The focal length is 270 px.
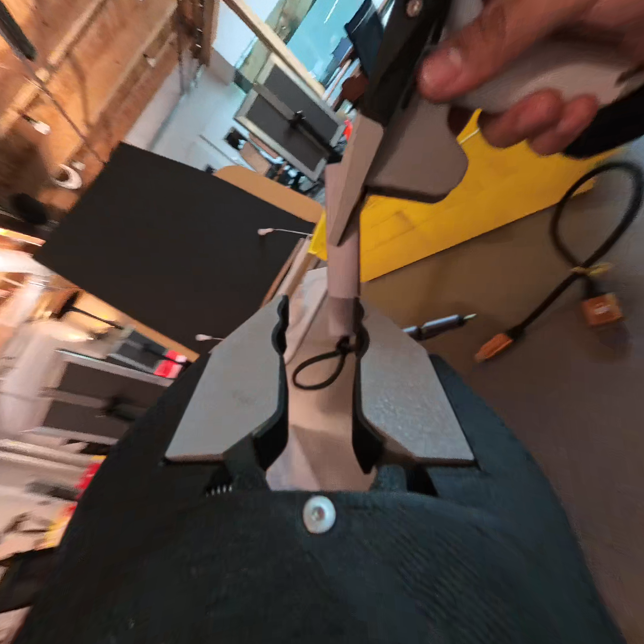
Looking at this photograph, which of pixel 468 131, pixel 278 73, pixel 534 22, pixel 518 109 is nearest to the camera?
pixel 534 22

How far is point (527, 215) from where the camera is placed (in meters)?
0.255

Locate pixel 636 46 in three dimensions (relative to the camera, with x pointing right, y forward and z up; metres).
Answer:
(0.124, 0.108, 0.108)

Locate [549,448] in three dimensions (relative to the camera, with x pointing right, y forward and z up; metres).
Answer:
(0.135, 0.163, -0.075)

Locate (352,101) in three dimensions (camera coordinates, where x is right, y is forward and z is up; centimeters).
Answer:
(27.4, 246.8, 197.9)

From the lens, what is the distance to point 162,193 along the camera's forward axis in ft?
1.664

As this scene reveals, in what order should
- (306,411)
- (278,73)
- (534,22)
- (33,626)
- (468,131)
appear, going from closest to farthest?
(33,626), (534,22), (468,131), (306,411), (278,73)

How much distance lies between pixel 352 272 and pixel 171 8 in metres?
6.588

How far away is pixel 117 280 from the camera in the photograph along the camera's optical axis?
0.469 metres

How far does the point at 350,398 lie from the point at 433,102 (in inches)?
10.88

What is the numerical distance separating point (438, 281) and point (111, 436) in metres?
0.972

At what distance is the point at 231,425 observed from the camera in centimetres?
7.0

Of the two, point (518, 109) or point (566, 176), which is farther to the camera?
point (566, 176)

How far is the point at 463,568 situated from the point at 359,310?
0.090m

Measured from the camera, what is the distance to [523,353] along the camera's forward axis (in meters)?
0.200

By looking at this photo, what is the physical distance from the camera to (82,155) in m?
4.614

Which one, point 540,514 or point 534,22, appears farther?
point 534,22

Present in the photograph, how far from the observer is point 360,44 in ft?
6.968

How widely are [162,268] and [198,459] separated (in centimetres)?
49.0

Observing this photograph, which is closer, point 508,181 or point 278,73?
point 508,181

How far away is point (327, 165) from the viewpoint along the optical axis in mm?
160

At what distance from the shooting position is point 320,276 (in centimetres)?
59.0

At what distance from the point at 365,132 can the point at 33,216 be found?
529.7 cm
